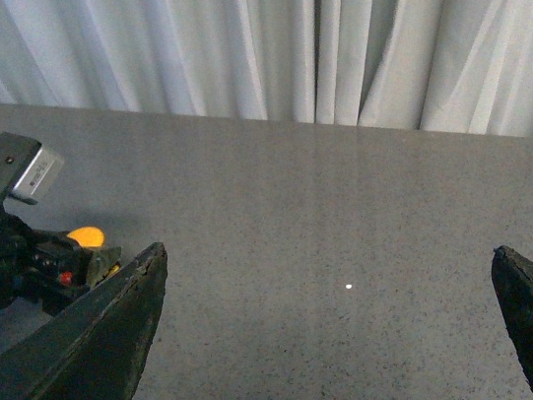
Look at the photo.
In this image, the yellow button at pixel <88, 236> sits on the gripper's left.
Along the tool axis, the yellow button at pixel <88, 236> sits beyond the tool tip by 194 millimetres.
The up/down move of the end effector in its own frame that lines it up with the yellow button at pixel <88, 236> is 157 millimetres down.
